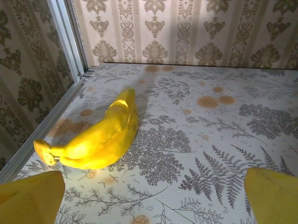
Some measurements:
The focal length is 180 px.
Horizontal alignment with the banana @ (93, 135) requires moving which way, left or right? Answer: left
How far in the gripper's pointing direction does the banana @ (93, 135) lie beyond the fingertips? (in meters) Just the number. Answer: 0.115
